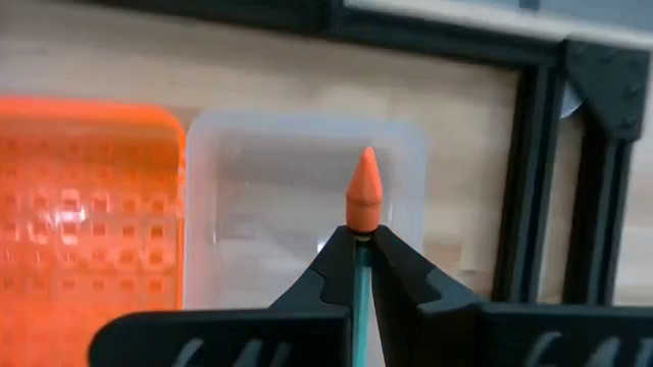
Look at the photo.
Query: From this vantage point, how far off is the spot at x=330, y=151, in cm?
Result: 22.0 cm
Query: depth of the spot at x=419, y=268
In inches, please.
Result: 2.9 in
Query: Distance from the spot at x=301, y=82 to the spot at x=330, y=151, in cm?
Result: 4.9 cm
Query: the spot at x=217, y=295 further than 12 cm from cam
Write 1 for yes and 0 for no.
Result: 1
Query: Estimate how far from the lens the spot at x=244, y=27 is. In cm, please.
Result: 21.1 cm
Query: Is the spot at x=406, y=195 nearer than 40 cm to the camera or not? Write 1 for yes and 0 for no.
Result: 1
